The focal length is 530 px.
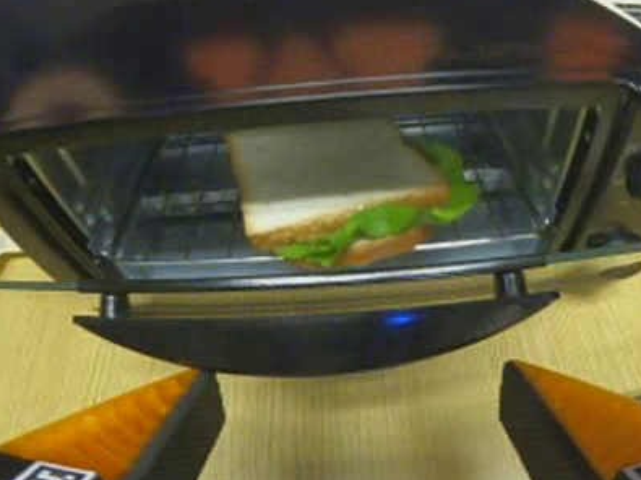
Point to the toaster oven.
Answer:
[349,125]

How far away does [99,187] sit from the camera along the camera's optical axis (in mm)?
308

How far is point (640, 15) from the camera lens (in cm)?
34.5

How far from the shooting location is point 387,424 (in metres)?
0.288

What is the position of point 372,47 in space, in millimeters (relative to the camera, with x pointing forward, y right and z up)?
(228, 23, 101)

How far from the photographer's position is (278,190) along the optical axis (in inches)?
11.42

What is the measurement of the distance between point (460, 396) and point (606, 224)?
141mm

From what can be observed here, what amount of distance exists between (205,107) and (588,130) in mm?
170

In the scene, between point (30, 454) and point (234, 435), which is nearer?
point (30, 454)

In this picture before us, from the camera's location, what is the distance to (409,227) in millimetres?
280

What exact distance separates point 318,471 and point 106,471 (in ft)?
0.662

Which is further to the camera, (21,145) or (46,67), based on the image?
(46,67)

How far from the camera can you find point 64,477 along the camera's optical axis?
0.083m

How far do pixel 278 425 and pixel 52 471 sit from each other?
0.732 feet

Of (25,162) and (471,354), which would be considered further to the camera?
(471,354)

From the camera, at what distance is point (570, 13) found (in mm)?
252

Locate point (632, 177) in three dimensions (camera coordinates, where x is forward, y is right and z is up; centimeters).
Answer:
(22.2, 14.9, 3.2)

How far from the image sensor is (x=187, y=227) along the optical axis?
36.0 centimetres

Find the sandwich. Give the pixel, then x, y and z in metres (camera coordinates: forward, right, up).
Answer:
(349, 195), at (0.280, 0.015, 0.027)
